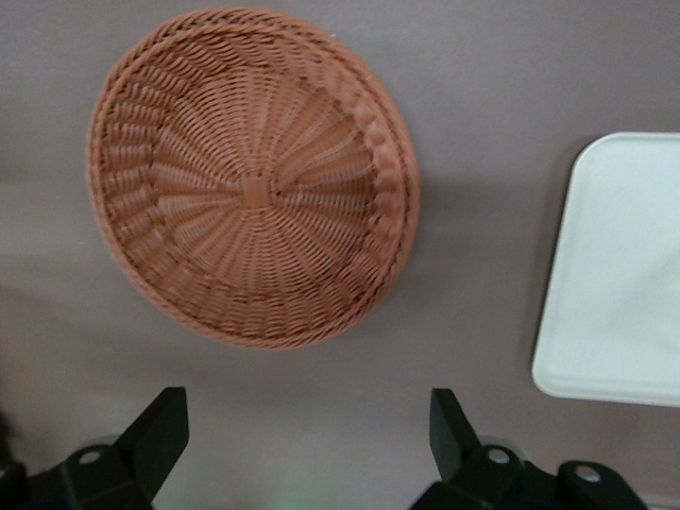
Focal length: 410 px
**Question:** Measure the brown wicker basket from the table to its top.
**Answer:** 6.0 cm

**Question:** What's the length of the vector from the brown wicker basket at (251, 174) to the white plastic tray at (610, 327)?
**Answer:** 38.3 cm

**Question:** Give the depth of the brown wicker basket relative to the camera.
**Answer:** 38.3 cm

